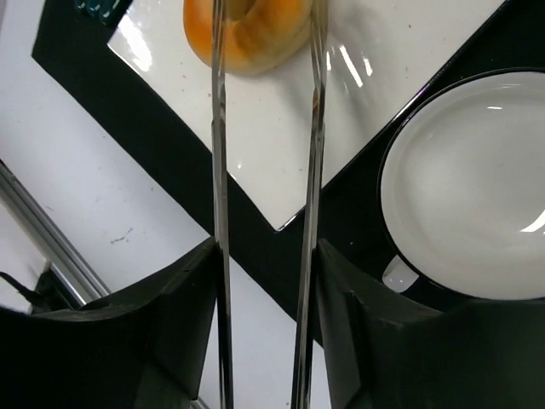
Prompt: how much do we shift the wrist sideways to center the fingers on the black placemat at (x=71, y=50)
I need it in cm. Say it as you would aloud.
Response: left by twenty centimetres

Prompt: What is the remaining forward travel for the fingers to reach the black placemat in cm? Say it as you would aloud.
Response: twenty-three centimetres

